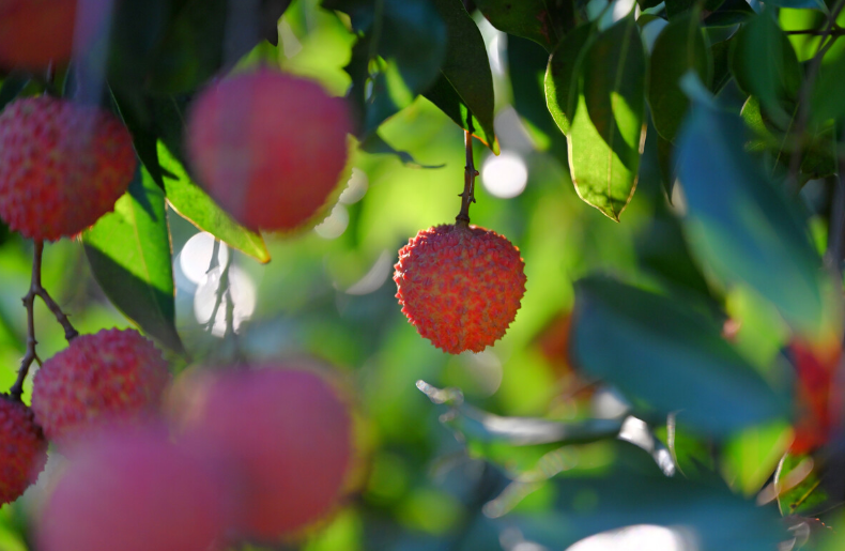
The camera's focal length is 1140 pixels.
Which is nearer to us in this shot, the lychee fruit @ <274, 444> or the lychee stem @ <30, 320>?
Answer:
The lychee fruit, I think.
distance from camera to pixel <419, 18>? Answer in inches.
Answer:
Somewhere near 11.1 inches.
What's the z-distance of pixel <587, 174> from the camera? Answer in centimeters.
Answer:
It's roughly 31.9 centimeters from the lens.
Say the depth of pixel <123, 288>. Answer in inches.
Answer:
13.8 inches from the camera.
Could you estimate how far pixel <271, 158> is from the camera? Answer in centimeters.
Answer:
Its depth is about 24.1 centimeters.
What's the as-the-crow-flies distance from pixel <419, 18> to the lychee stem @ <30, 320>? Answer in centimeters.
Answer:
Best guess: 13.7 centimeters.
